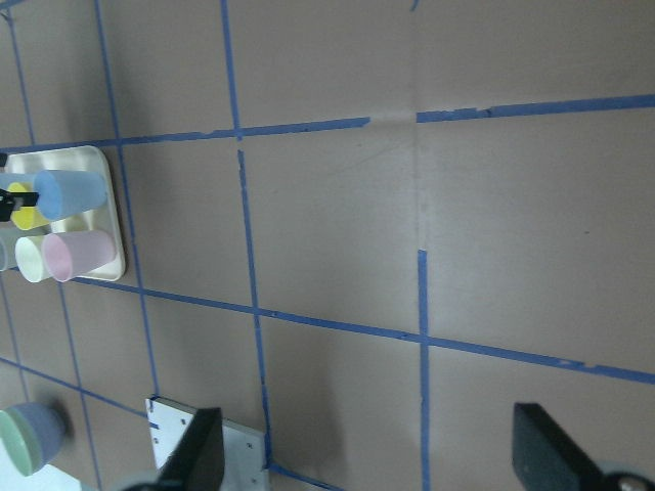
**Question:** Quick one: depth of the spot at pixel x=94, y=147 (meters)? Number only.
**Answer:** 0.745

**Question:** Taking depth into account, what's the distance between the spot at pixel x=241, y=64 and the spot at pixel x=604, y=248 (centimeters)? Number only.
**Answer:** 44.0

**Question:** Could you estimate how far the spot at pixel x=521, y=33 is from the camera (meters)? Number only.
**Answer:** 0.411

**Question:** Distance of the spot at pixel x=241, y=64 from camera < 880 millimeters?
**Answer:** yes

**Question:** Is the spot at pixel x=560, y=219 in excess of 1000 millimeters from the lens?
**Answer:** no

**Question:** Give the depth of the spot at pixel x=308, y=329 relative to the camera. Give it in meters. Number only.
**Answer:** 0.616

